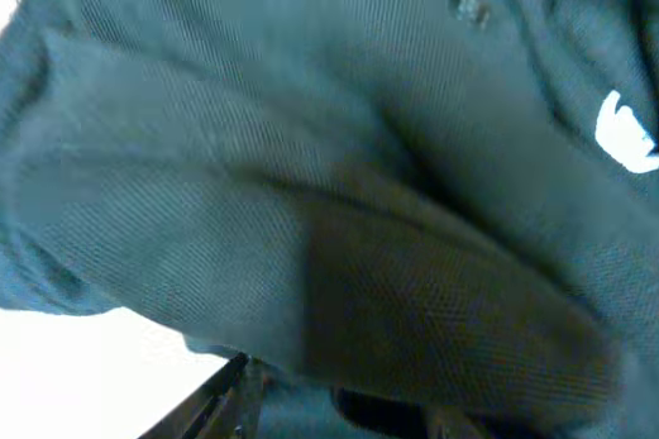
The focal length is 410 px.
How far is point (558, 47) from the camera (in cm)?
10.1
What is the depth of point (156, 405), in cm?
12.3
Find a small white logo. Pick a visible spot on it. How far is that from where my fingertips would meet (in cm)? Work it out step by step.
Where the fingertips would meet: at (339, 376), depth ≈ 9.5 cm
Small white logo: at (629, 133), depth ≈ 9.9 cm
Forward = object depth - fingertip depth = 9.9 - 9.5 = 0.4 cm
Right of the fingertips ≈ 7.0 cm
Down from the fingertips ≈ -5.7 cm
Straight-line distance = √(forward² + right² + down²) = √(0.4² + 7.0² + (-5.7)²) = 9.0 cm
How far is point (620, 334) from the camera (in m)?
0.08
